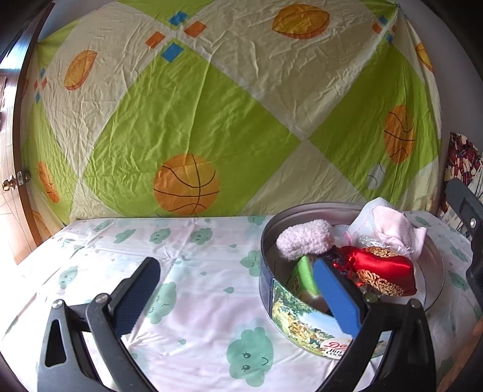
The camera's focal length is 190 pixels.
From the viewpoint of this shot, is the table located at (193, 271) under 50 cm away? Answer yes or no.

Yes

What's the range from the camera to the point at (301, 256) in cm? Digits only.

19.2

What is the direct line distance between the point at (157, 111) and the point at (218, 155) in cm? Digits only.

15.9

Figure out whether the point at (182, 218) or the round tin located at (305, 320) is nearer the camera.

round tin located at (305, 320)

How far would I have to move to get from the table located at (193, 271) to the point at (204, 146) in a straight line in cm? Digits only.

22.8

Give me the depth of the point at (218, 155). (in cm) Digits only.

34.9

